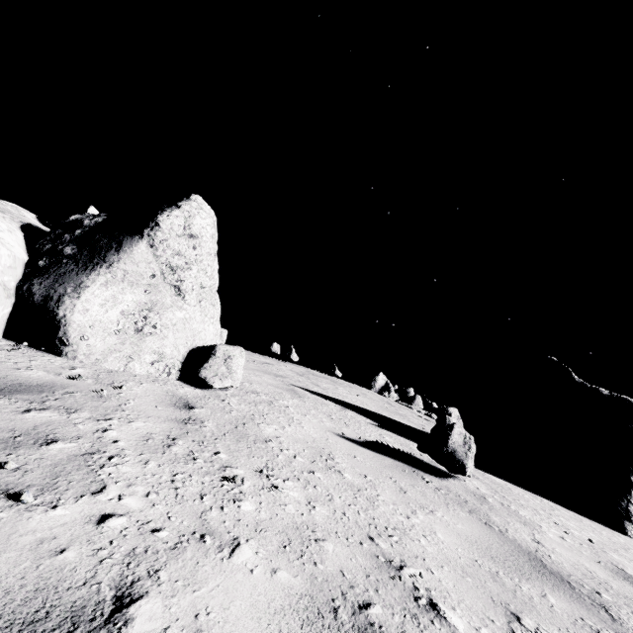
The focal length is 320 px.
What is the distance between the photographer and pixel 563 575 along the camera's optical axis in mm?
2297

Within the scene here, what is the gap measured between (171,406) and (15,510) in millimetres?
1676

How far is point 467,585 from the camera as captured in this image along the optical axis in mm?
1720

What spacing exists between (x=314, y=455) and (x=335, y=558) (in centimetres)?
140

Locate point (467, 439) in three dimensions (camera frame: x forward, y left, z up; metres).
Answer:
(3.84, -1.83, -1.49)

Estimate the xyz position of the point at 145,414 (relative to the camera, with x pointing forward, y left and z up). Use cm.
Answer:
(248, 134, -77)

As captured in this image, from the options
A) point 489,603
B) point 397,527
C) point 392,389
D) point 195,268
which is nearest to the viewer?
point 489,603

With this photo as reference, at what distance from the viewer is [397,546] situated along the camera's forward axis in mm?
1876

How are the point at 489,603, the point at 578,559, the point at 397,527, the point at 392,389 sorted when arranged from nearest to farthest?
1. the point at 489,603
2. the point at 397,527
3. the point at 578,559
4. the point at 392,389

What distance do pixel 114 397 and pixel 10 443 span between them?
1.06 meters

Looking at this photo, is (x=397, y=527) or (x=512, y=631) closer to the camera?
(x=512, y=631)

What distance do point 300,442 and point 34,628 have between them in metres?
2.45

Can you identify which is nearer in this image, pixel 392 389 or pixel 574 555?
pixel 574 555

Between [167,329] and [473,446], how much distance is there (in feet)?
13.0

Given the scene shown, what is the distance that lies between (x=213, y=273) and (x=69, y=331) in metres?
1.93

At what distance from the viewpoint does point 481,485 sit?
4180 millimetres

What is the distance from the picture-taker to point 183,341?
4.01 meters

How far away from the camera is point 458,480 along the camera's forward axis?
4.00 meters

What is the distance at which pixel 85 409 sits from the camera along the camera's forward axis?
2.23 m

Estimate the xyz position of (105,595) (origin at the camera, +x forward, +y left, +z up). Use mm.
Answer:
(965, 644, -852)

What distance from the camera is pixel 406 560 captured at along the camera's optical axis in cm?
176

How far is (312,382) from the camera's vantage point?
9141 mm
